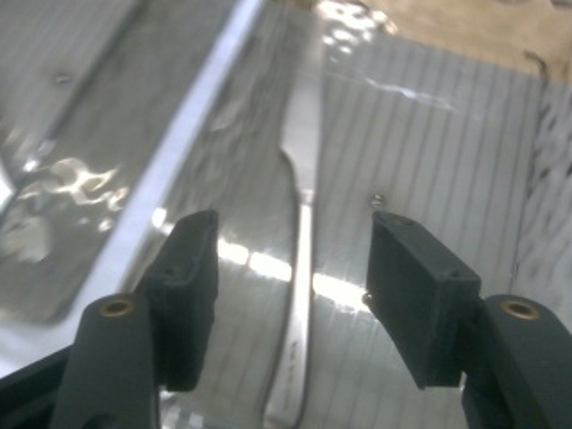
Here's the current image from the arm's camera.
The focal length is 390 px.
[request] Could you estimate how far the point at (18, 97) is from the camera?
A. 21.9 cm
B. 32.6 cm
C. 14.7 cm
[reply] A. 21.9 cm
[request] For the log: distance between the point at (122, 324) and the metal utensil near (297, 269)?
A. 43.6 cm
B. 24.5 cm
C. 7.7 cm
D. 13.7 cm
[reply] D. 13.7 cm
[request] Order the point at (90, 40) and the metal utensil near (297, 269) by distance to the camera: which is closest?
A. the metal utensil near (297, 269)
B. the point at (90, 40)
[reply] A. the metal utensil near (297, 269)
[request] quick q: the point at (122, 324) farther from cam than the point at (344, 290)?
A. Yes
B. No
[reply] B. No
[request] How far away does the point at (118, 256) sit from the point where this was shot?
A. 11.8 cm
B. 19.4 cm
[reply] B. 19.4 cm
